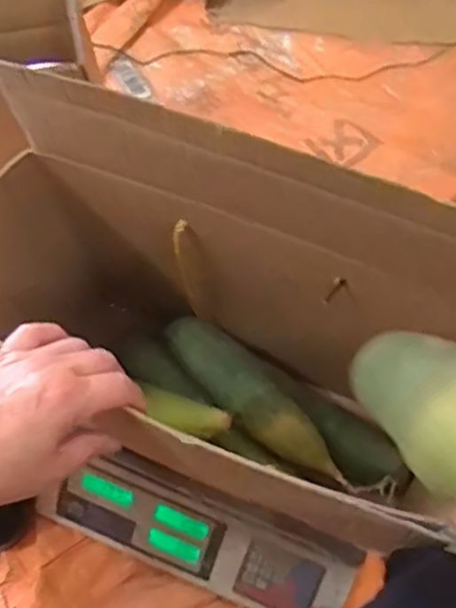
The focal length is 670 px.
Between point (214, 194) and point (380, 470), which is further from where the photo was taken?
point (380, 470)

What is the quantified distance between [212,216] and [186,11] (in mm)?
755

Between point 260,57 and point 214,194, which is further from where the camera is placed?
point 260,57

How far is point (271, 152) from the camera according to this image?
37.0cm

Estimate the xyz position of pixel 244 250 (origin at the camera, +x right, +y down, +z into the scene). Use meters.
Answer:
(0.012, -0.039, 0.498)

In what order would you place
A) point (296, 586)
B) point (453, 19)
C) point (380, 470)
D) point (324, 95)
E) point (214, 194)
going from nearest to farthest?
point (214, 194) → point (380, 470) → point (296, 586) → point (324, 95) → point (453, 19)

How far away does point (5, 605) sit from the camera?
2.283ft

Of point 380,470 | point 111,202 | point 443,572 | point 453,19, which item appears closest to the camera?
point 443,572

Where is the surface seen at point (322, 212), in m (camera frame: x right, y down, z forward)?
(0.058, -0.057, 0.417)

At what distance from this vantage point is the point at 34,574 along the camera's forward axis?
70.9 cm

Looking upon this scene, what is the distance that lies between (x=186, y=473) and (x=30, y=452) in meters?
0.288

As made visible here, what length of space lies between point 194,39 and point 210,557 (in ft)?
2.586

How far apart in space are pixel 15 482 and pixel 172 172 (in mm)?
207

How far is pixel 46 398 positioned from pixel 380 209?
21.3cm

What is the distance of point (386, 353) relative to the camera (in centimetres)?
36.0

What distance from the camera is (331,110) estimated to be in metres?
0.991

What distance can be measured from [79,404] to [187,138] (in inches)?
6.37

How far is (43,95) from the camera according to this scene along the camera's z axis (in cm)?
42.0

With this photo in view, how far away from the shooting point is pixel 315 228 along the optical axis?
0.439 meters

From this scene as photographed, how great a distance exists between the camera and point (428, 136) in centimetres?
96.7

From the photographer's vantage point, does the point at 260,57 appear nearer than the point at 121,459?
No

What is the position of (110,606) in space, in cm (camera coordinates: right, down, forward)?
(-12.1, 31.4, 69.1)

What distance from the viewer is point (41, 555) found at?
0.713m
